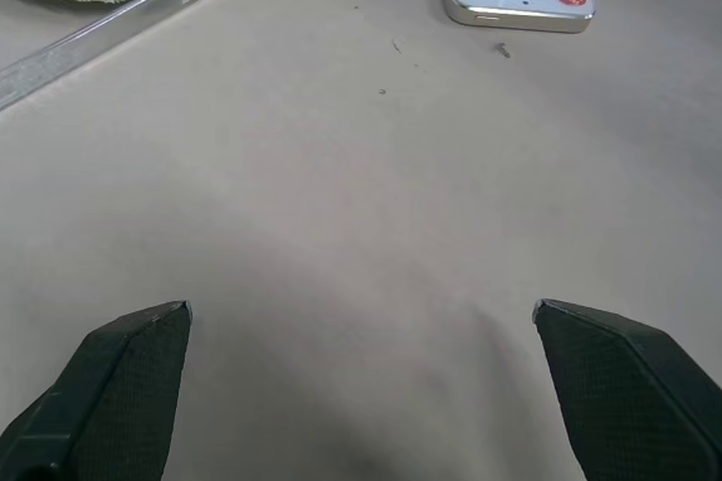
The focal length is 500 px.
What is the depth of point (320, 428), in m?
0.104
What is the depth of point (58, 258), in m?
0.121
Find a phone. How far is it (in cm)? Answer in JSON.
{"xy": [533, 16], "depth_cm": 18.8}
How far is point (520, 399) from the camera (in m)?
0.109
